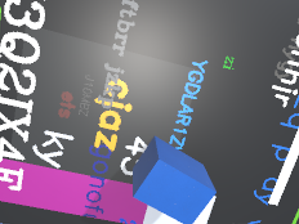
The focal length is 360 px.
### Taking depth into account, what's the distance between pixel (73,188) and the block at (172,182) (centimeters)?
Roughly 8.3 centimeters

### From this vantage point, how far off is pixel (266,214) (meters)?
Roughly 0.266 meters

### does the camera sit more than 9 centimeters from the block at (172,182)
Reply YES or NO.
YES

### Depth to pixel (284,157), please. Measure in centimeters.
Roughly 25.5 centimeters

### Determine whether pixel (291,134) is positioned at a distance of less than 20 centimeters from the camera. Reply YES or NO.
NO

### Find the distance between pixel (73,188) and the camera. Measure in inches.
Roughly 10.0 inches

